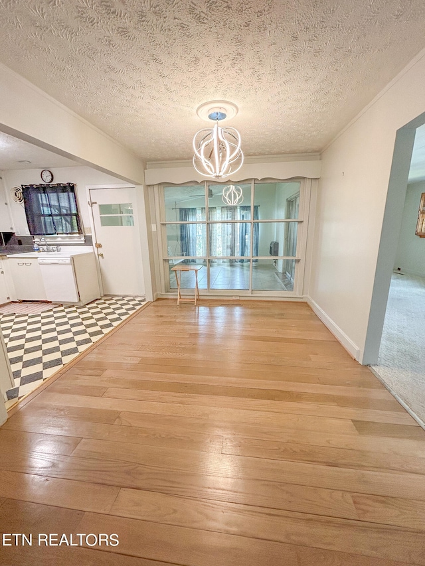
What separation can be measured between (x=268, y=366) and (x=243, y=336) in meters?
0.63

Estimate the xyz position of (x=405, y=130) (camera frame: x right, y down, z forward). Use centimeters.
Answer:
(145, -115, 162)

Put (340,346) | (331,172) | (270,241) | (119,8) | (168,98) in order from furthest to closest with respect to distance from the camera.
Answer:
(270,241)
(331,172)
(340,346)
(168,98)
(119,8)

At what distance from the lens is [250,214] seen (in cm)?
386

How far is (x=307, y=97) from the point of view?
189cm

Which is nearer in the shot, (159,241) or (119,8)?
(119,8)

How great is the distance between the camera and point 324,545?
89 cm

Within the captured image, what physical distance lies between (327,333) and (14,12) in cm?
357

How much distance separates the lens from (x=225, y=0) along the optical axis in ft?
3.49

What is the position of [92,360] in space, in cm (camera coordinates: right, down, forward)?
(-122, 79, 219)

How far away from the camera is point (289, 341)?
2.51 metres

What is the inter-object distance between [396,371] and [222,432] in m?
1.72

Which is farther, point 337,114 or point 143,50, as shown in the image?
point 337,114

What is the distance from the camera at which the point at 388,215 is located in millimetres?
1777

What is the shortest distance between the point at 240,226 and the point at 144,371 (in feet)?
9.62

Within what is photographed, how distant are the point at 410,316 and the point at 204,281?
3312mm

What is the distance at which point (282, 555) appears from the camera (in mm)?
865

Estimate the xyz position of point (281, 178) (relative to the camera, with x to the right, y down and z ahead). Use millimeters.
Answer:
(1123, -1703, 3508)

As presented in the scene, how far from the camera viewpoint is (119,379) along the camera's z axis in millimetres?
1919

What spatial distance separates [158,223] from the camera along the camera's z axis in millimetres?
3979

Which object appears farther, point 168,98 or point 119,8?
point 168,98

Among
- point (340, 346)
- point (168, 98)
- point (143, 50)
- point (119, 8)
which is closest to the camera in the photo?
point (119, 8)

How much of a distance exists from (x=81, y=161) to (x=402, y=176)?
301 cm
